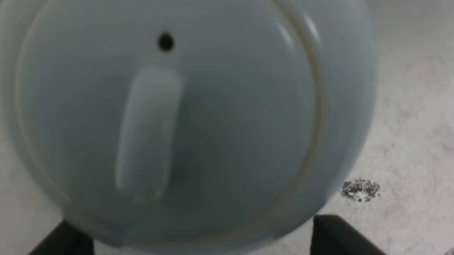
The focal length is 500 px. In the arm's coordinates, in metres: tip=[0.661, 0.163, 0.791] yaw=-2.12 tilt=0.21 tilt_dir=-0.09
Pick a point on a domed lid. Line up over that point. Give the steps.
Domed lid: pixel (215, 141)
Where the gripper would land: (213, 179)
Offset right in the picture ≈ 0.003 m
Offset up in the picture ≈ 0.029 m
Picture right, in the arm's axes = (cos(yaw), sin(yaw)) = (cos(-2.12), sin(-2.12)) = (-0.522, -0.853)
Picture up, in the arm's axes = (-sin(yaw), cos(yaw)) = (0.853, -0.522)
Move = offset right × picture right + offset up × picture up = 0.003 × (-0.522, -0.853) + 0.029 × (0.853, -0.522) = (0.023, -0.018) m
Goal = tip + move = (0.661, 0.163) + (0.023, -0.018) = (0.684, 0.145) m
Length of the move = √(0.023² + (-0.018)²) = 0.029 m
Lined up already (within 0.02 m)? 0.029 ≥ 0.02, so no
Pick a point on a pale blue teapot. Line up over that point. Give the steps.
Pale blue teapot: pixel (185, 58)
Where the gripper would land: (213, 179)
Offset right in the picture ≈ -0.002 m
Offset up in the picture ≈ 0.045 m
Picture right, in the arm's axes = (cos(yaw), sin(yaw)) = (cos(-2.12), sin(-2.12)) = (-0.522, -0.853)
Picture up, in the arm's axes = (-sin(yaw), cos(yaw)) = (0.853, -0.522)
Move = offset right × picture right + offset up × picture up = -0.002 × (-0.522, -0.853) + 0.045 × (0.853, -0.522) = (0.039, -0.022) m
Goal = tip + move = (0.661, 0.163) + (0.039, -0.022) = (0.700, 0.141) m
Length of the move = √(0.039² + (-0.022)²) = 0.045 m
Lined up already (within 0.02 m)? 0.045 ≥ 0.02, so no
